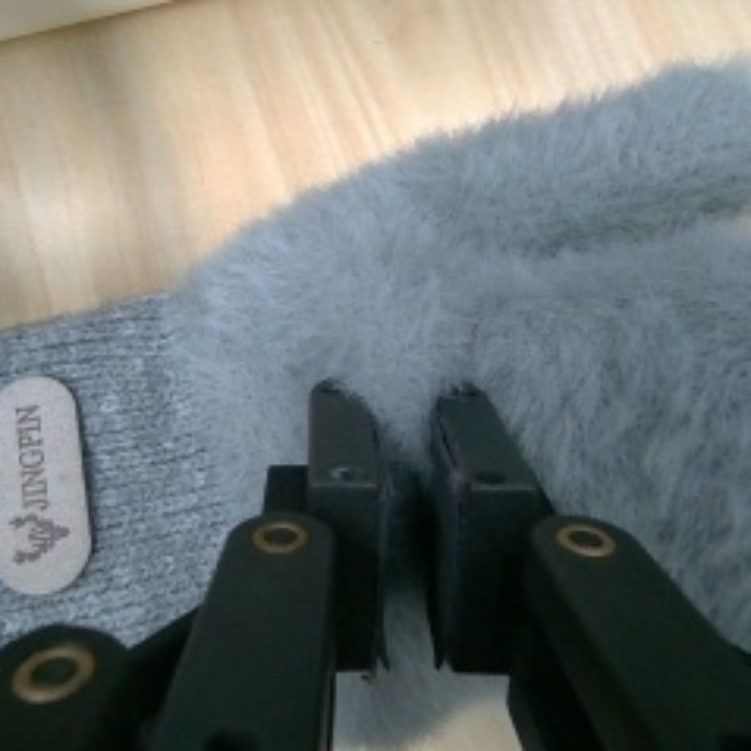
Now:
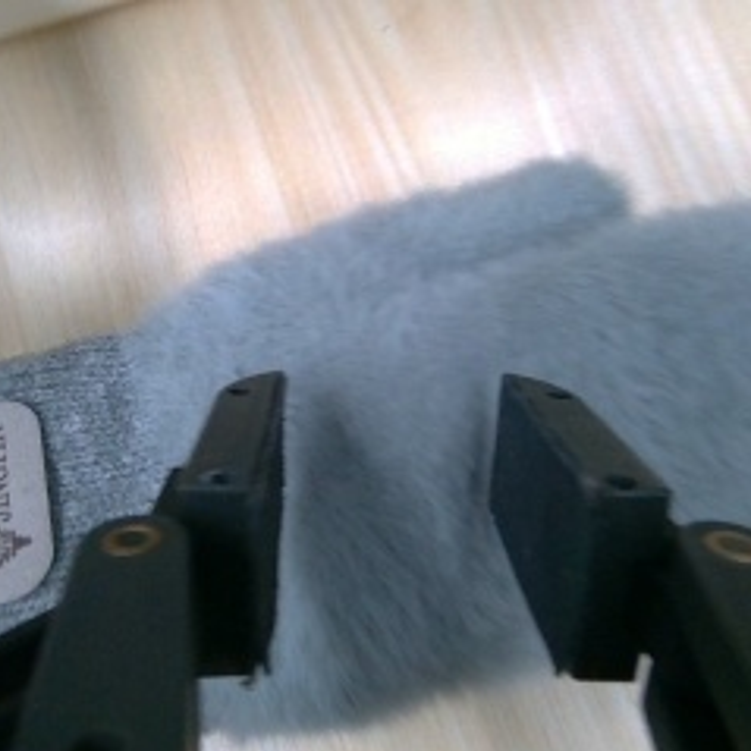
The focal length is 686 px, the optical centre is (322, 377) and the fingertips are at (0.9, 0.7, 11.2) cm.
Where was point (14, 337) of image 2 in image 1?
[39, 303]
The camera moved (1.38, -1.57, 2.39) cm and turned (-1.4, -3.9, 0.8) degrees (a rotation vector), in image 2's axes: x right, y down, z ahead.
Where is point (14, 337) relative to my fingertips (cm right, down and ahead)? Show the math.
Same point in image 1: (39, 303)
Lens distortion: small
Without the rotation = (39, 303) rotated by (1.4, 3.9, -0.8) degrees = (90, 292)
Shift in x = 90 - 14 = 76 px
Pixels from centre = 90 - 322 = -232 px
Depth = (focal length × move right - pixels from centre × move ahead) / shift = (686 × 1.38 - (-232) × 2.39) / 76 = (946.68 - (-554.48)) / 76 = 1501.16 / 76 = 19.8 cm
Right of the camera = (x - centre x) × depth / focal length = (14 - 322) × 19.8 / 686 = -8.9 cm
Down from the camera = (y - centre y) × depth / focal length = (337 - 377) × 19.8 / 686 = -1.2 cm
Offset = (right, down, depth) - fingertips = (-8.9, -1.2, 19.8) - (0.9, 0.7, 11.2) = (-9.8, -1.9, 8.6) cm
Between the fingers? no
